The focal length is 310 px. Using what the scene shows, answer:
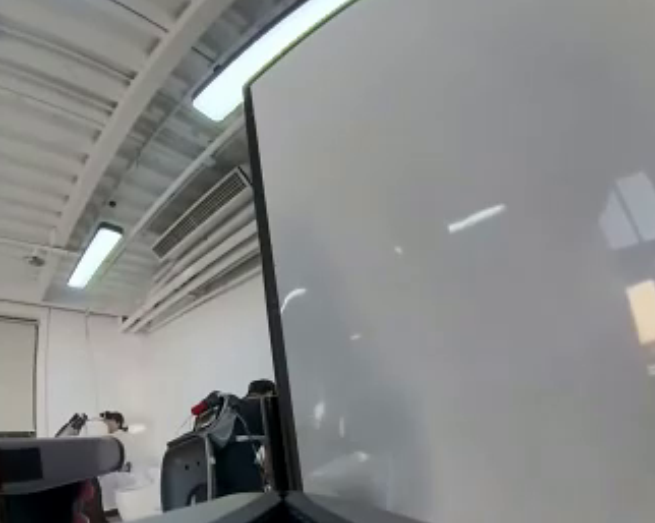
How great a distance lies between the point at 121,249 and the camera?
2556 millimetres

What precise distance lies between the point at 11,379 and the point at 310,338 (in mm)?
4599

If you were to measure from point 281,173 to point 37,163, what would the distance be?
2377 mm

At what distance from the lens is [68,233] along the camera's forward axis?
83.89 inches

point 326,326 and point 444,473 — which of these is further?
point 326,326

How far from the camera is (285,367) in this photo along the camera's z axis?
341mm

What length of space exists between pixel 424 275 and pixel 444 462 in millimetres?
170

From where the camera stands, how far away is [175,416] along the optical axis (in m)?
3.231

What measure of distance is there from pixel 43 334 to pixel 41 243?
161.7 cm

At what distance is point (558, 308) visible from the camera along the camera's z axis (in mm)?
217

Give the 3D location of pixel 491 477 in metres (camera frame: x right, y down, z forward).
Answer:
(0.142, 0.166, 0.199)

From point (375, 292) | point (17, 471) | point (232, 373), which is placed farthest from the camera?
point (232, 373)

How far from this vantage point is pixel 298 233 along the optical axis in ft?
1.278

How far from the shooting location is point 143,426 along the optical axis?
3376 millimetres

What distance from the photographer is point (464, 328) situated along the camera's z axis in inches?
9.98

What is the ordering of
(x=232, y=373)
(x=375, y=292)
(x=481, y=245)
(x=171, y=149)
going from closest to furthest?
(x=481, y=245)
(x=375, y=292)
(x=171, y=149)
(x=232, y=373)

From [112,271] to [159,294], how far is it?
24.61 inches

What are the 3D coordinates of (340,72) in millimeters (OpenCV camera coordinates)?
(24, -272, 430)

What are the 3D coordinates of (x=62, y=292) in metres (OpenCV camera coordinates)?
(-3.319, 0.206, 3.042)

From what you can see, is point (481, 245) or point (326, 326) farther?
point (326, 326)

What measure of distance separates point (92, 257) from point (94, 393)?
7.478 feet

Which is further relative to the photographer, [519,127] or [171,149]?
[171,149]

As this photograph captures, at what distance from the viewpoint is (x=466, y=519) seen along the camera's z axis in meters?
0.193
